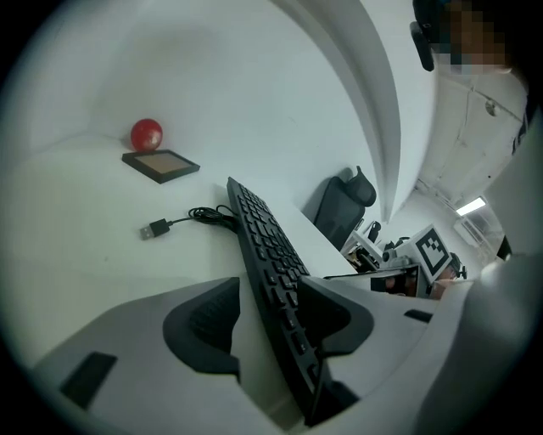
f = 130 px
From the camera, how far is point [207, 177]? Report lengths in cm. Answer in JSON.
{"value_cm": 33.9}
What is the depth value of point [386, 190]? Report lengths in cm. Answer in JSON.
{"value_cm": 152.6}
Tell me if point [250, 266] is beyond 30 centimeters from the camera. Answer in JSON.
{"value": false}
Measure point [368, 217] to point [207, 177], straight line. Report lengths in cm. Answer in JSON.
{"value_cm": 230.8}
